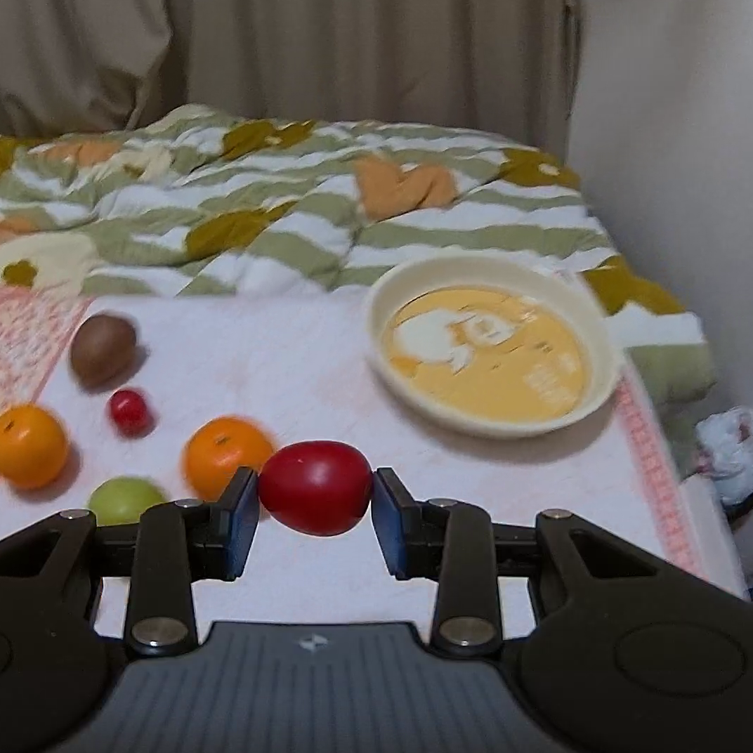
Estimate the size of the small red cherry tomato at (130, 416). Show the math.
Physical size ≈ 3.6 cm
Endpoints: (116, 391), (142, 436)
Size in pixels = √((142 - 116)² + (436 - 391)²) = 52 px
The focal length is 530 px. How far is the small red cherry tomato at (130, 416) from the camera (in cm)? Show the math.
Distance = focal length · physical size / size in pixels = 530 · 3.6 / 52 = 36.7 cm
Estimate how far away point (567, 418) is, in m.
0.304
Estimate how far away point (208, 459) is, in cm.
28.8
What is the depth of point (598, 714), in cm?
3.8
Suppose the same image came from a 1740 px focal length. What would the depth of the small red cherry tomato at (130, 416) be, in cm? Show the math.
Distance = focal length · physical size / size in pixels = 1740 · 3.6 / 52 = 120.5 cm
